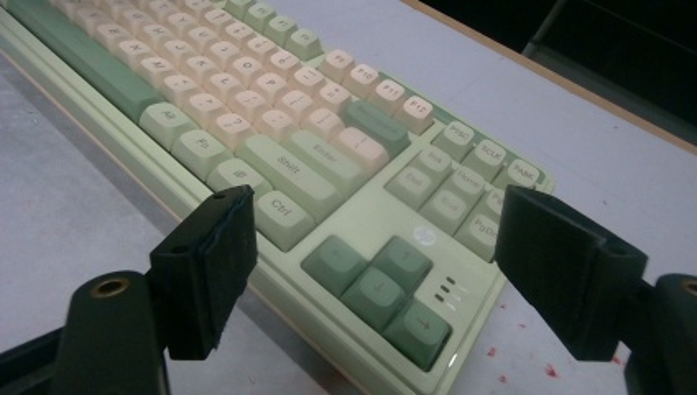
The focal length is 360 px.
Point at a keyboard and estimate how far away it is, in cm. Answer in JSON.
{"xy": [211, 94], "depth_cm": 18.2}
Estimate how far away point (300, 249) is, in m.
0.138
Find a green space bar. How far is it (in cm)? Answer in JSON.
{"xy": [119, 84], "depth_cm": 16.5}
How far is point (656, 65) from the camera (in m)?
1.271
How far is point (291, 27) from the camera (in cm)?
22.4
